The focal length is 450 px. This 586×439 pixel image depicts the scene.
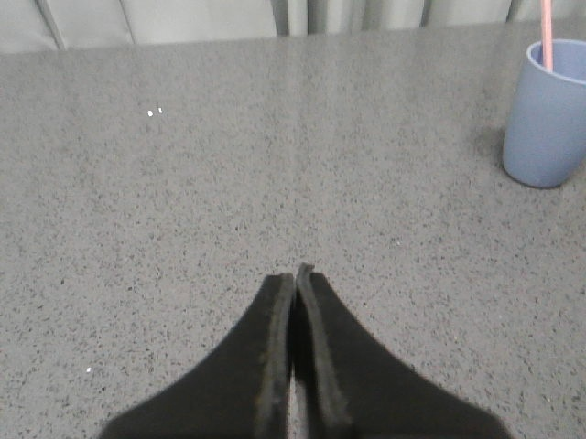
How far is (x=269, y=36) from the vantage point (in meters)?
0.64

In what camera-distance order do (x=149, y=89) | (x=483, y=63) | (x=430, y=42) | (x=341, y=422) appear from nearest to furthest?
(x=341, y=422)
(x=149, y=89)
(x=483, y=63)
(x=430, y=42)

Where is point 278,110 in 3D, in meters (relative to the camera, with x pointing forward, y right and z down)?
(0.492, -0.016, -0.098)

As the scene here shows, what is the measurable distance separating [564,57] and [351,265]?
0.822ft

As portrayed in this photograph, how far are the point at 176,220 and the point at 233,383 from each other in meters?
0.31

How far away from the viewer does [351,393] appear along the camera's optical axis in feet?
0.22

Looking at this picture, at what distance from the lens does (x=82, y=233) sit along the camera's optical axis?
350 millimetres

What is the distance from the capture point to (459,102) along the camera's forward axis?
0.51 meters

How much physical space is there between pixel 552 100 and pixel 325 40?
36.2cm

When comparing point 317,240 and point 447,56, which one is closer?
point 317,240

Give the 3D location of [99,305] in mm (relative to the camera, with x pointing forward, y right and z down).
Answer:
(301, -129, 70)

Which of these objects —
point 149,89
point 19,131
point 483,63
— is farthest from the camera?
point 483,63

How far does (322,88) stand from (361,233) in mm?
239

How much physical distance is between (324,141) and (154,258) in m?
0.20

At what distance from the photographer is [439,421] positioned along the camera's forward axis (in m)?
0.06

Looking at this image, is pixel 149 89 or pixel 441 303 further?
pixel 149 89

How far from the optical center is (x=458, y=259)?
334mm

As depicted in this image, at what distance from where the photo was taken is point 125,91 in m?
0.52

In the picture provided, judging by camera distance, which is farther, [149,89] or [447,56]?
[447,56]

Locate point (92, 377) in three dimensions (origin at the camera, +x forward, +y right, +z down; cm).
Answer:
(26.3, -11.7, 10.4)

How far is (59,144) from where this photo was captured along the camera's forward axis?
439 mm

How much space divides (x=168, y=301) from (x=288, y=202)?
0.422 ft

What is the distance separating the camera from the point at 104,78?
0.54 m
